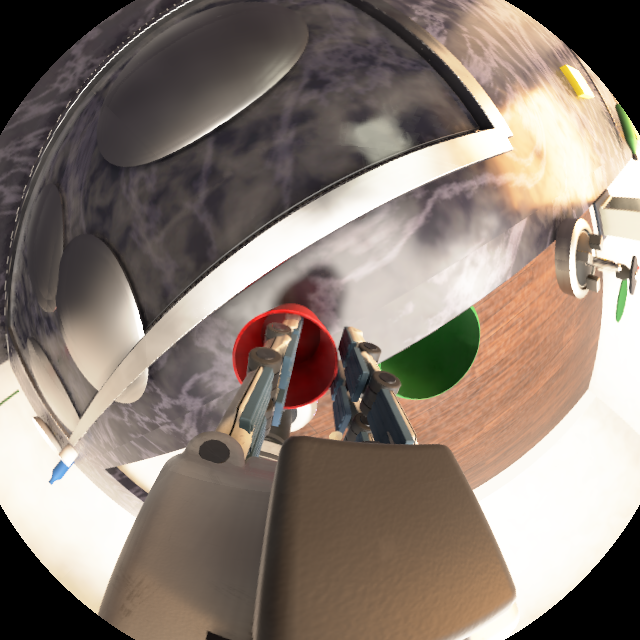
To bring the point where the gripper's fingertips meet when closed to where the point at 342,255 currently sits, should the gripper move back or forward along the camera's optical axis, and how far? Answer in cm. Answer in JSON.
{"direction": "forward", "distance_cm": 5.5}

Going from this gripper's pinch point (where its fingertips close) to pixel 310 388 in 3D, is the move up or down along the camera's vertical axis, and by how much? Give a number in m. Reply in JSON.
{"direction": "down", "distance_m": 0.024}

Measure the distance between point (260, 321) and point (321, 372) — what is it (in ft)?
0.218

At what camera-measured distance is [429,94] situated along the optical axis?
121mm

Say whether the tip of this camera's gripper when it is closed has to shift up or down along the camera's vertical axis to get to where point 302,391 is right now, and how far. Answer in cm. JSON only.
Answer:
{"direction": "down", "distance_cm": 2.7}

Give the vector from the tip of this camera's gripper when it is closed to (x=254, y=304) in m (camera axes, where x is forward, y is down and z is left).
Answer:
(0.070, -0.045, 0.064)

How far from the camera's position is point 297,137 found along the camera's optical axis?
14.5 cm

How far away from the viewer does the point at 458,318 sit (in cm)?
80.0

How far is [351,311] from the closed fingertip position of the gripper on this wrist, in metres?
0.089

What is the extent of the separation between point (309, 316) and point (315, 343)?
8.2 centimetres

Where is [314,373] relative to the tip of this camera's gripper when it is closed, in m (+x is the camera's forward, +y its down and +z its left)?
(0.037, 0.016, 0.002)

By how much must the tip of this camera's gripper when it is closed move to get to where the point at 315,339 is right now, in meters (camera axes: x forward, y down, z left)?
(0.069, -0.010, 0.002)

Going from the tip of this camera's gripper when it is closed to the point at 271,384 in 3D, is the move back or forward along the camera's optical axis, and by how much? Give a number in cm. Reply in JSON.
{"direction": "back", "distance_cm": 5.8}

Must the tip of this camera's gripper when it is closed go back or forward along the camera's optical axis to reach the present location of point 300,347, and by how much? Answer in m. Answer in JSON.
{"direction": "forward", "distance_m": 0.070}

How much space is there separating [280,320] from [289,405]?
0.282 feet

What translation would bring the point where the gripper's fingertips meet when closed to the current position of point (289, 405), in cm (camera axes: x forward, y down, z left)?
(0.5, 3.3, 2.0)

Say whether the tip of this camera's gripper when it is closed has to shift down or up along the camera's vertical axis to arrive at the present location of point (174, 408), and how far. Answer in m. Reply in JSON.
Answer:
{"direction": "down", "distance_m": 0.104}

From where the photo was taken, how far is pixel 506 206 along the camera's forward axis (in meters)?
0.177

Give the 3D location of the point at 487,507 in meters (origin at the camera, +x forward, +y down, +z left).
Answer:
(2.039, 3.211, -2.868)

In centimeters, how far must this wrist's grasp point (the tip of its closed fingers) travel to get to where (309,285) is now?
9.0
